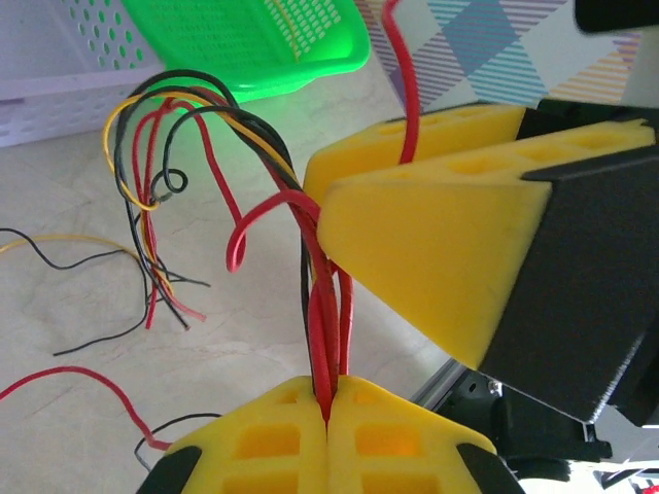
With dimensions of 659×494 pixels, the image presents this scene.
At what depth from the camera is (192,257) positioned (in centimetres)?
33.0

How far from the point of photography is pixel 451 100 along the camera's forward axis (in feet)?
2.160

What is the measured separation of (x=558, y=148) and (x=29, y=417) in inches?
11.54

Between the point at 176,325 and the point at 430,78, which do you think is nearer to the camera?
the point at 176,325

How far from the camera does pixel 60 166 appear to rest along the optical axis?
11.45 inches

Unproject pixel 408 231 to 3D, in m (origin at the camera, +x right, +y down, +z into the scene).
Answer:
(0.015, -0.003, 0.070)

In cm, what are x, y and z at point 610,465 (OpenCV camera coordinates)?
(22.1, 16.8, 31.0)

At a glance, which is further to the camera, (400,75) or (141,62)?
(400,75)

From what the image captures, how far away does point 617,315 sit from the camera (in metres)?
0.069

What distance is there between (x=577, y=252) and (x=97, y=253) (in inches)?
11.86

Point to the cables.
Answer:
(321, 309)

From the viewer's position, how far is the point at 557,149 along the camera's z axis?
2.89 inches

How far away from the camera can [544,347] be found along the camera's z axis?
0.069 metres

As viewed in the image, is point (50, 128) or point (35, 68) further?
point (35, 68)

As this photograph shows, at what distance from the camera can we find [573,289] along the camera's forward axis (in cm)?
6.5

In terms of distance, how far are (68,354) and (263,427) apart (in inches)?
9.54

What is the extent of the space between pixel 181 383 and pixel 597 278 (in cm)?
28.7

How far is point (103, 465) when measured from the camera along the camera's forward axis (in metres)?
0.247
